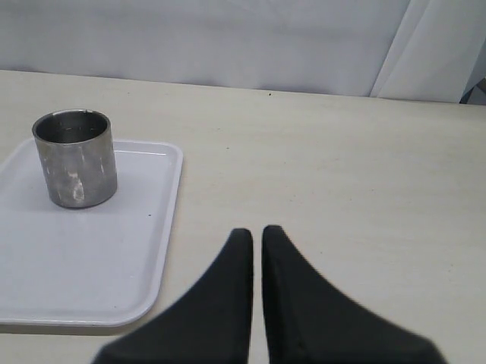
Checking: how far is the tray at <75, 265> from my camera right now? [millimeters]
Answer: The depth is 340 millimeters.
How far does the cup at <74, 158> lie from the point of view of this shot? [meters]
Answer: Close to 0.372 meters.
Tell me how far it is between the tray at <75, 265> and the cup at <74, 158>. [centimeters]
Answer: Somewhere around 10.4 centimeters.
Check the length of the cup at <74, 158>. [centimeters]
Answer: 10.8 centimeters.
